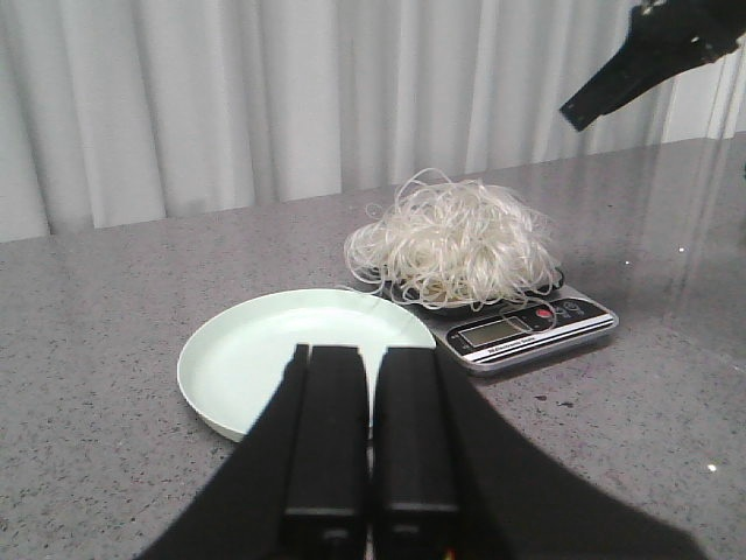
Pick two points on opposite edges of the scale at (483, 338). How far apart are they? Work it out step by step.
Real span ≈ 14.8 cm
Opposite edges: (437, 342), (616, 319)
Apparent span = sqrt((616 - 437)^2 + (342 - 319)^2) = 180 px
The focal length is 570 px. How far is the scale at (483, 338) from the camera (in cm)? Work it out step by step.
Distance = focal length * real span / apparent span = 570 * 14.8 / 180 = 46.9 cm
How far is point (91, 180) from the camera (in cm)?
66.4
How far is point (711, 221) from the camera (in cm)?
70.8
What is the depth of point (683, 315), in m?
0.50
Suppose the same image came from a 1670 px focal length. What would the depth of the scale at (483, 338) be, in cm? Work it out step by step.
Distance = focal length * real span / apparent span = 1670 * 14.8 / 180 = 137.3 cm
